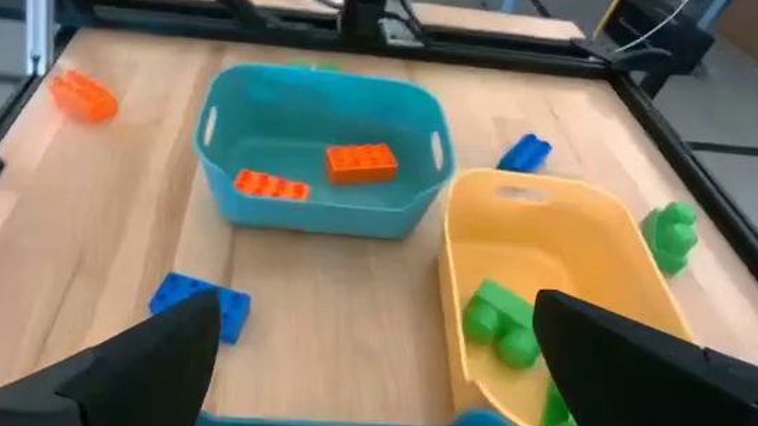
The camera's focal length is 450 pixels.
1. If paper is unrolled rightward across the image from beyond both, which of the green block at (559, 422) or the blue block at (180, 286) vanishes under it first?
The blue block.
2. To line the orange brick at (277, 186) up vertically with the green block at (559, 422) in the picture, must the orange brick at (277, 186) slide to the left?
No.
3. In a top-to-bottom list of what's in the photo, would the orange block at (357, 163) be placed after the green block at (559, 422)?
No.
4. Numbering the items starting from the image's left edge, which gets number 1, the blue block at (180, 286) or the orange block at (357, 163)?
The blue block.
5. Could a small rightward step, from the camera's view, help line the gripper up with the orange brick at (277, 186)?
No.
